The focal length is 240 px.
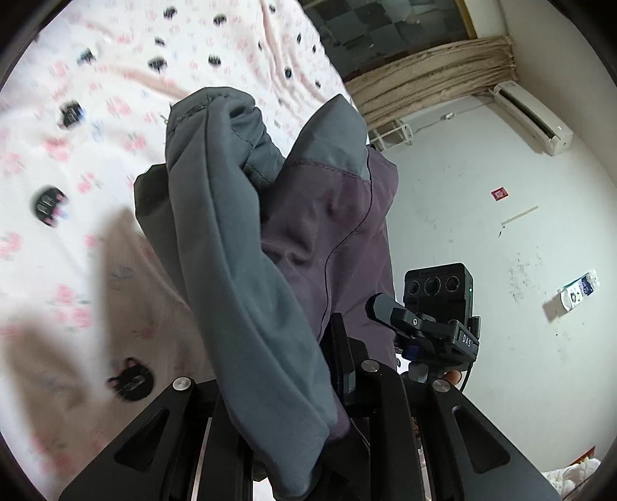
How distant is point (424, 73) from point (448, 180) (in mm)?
1005

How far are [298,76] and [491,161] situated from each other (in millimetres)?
1683

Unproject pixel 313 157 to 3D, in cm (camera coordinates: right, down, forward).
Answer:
(0.2, -4.2, 9.0)

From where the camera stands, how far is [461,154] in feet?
4.917

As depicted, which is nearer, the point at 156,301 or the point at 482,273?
the point at 156,301

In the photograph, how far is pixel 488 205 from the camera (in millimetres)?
1278

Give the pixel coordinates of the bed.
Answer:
(76,161)

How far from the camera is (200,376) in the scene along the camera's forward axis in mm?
144

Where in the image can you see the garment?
[269,239]

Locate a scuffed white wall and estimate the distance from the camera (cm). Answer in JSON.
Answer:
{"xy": [481, 251], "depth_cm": 124.1}

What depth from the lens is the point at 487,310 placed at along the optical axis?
1.118 m

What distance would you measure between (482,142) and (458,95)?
58.4 centimetres

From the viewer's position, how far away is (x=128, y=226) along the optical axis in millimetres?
139

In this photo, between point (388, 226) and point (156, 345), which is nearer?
point (156, 345)

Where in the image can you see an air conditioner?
(532, 115)

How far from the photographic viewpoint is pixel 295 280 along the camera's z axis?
92mm

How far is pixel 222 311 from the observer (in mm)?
56

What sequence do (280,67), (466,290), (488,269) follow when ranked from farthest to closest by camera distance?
(488,269), (280,67), (466,290)

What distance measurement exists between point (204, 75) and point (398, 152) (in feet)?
6.396

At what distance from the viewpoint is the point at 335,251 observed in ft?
0.362

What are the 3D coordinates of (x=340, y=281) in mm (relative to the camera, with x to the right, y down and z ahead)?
(16, 10, 117)
